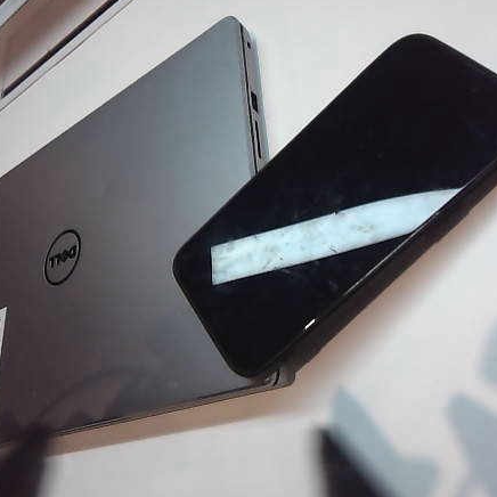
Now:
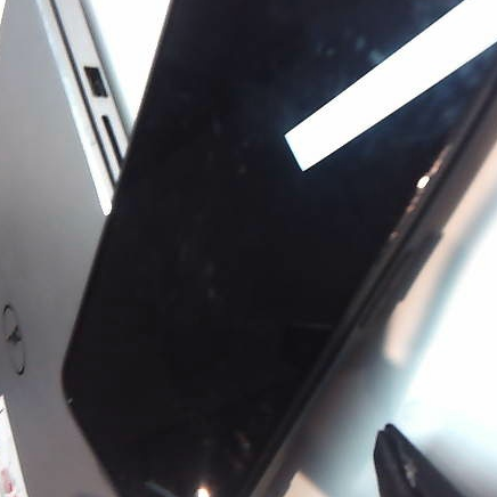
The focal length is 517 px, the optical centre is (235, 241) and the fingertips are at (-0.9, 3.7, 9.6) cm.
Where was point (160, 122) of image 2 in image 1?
[330, 123]
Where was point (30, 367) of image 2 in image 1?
[76, 278]
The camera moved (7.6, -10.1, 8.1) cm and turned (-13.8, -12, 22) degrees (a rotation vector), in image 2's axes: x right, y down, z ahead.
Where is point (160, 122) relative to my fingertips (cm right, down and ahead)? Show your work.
Match in image 1: (330, 123)
Lens distortion: small
Corrected for the turn = (330, 123) rotated by (13.8, 12, -22) degrees = (375, -82)
Shift in x = 375 - 160 = 215 px
Pixels from centre = 375 - 235 = 140 px
Depth = (focal length * move right - pixels from centre * move ahead) / shift = (517 * 7.6 - 140 * 8.1) / 215 = (3929.2 - 1134) / 215 = 2795.2 / 215 = 13.0 cm
Right of the camera = (x - centre x) * depth / focal length = (160 - 235) * 13.0 / 517 = -1.9 cm
Down from the camera = (y - centre y) * depth / focal length = (122 - 241) * 13.0 / 517 = -3.0 cm
Offset = (right, down, depth) - fingertips = (-1.9, -3.0, 13.0) - (-0.9, 3.7, 9.6) = (-1.0, -6.7, 3.4) cm
Between the fingers? no
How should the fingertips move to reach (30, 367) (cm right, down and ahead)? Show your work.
Match in image 1: (76, 278)
Lens distortion: small
Corrected for the turn = (76, 278) rotated by (13.8, 12, -22) degrees = (188, 191)
Shift in y = 191 - 367 = -176 px
Pixels from centre = 191 - 241 = -50 px
Depth = (focal length * move down - pixels from centre * move ahead) / shift = (517 * (-10.1) - (-50) * 8.1) / (-176) = (-5221.7 - (-405)) / (-176) = -4816.7 / (-176) = 27.4 cm
Right of the camera = (x - centre x) * depth / focal length = (30 - 235) * 27.4 / 517 = -10.9 cm
Down from the camera = (y - centre y) * depth / focal length = (367 - 241) * 27.4 / 517 = 6.7 cm
Offset = (right, down, depth) - fingertips = (-10.9, 6.7, 27.4) - (-0.9, 3.7, 9.6) = (-10.0, 3.0, 17.8) cm
Between the fingers? no
